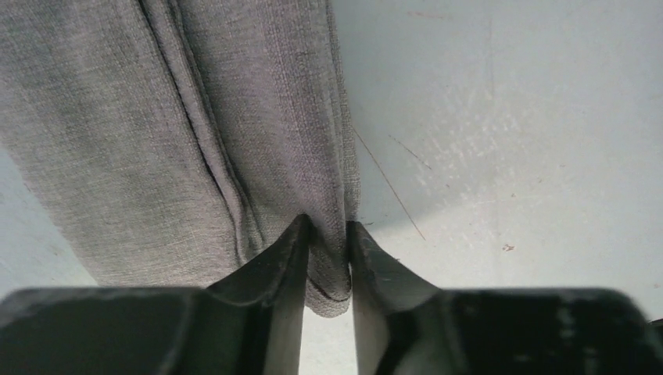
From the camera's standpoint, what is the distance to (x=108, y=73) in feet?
0.404

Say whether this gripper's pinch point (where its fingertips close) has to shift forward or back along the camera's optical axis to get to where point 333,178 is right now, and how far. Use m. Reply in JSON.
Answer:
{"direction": "back", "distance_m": 0.027}

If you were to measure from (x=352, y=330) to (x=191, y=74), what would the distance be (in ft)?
0.489

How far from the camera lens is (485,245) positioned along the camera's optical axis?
0.148 meters

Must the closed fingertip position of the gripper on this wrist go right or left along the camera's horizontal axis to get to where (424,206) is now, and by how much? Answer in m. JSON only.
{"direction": "right", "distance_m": 0.040}

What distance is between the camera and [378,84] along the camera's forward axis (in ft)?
0.399

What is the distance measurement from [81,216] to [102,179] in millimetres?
24

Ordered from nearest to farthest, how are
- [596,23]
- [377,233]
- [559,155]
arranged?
[596,23]
[559,155]
[377,233]

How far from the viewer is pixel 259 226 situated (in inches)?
5.92

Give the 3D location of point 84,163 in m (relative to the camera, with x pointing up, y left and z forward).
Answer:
(0.011, 0.104, 0.139)

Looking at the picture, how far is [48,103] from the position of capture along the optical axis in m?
0.128

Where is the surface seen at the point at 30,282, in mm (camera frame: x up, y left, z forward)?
(-57, 186, 204)

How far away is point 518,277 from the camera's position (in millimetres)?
154

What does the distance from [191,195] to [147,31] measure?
64mm

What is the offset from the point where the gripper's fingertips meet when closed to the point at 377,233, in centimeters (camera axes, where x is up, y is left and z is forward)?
(-0.3, -2.1, 0.3)

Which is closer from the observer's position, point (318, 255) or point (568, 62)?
point (568, 62)

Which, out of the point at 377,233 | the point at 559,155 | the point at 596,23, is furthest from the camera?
the point at 377,233

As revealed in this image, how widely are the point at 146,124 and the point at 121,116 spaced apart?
0.010 m

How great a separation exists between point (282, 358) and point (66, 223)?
13.4 cm

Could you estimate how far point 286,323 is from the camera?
83 millimetres

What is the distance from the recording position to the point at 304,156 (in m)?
0.119

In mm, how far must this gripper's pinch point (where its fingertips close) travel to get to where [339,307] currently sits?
36

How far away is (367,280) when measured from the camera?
0.289 ft

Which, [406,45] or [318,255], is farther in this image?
[318,255]

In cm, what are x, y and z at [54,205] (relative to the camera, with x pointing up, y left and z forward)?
(-0.8, 12.4, 14.8)

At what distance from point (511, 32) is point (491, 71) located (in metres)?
0.013

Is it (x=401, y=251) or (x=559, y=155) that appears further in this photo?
(x=401, y=251)
